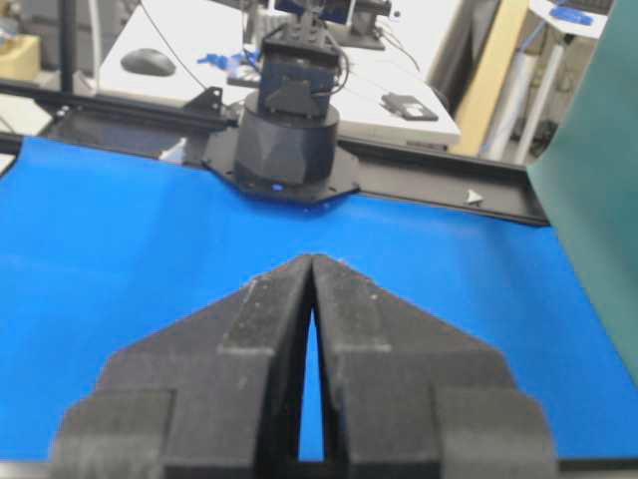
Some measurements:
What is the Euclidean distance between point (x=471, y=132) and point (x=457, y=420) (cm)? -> 265.1 cm.
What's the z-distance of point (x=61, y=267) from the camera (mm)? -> 598 mm.
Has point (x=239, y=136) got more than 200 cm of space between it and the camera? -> No.
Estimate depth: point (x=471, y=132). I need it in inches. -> 102.8 in.
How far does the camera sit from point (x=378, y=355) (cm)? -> 8.8 cm.
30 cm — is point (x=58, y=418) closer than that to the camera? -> No.
